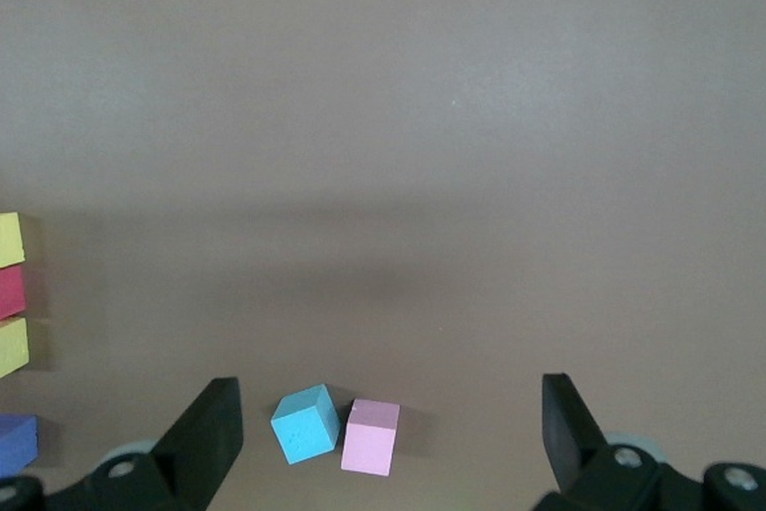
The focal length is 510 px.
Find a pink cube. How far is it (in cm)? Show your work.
Location: (372, 436)
Opposite edges: (346, 433), (394, 441)
Size in pixels = sqrt((394 - 346)**2 + (441 - 433)**2) = 49 px
True size ~ 5.8 cm
Distance from the camera = focal length * true size / size in pixels = 510 * 5.8 / 49 = 60.4 cm
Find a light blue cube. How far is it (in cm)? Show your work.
Location: (306, 424)
Opposite edges: (295, 392), (317, 456)
Size in pixels = sqrt((317 - 295)**2 + (456 - 392)**2) = 68 px
True size ~ 8.2 cm
Distance from the camera = focal length * true size / size in pixels = 510 * 8.2 / 68 = 61.5 cm
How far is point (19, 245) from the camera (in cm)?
64.4
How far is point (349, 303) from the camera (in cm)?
64.8
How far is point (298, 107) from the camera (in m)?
0.619
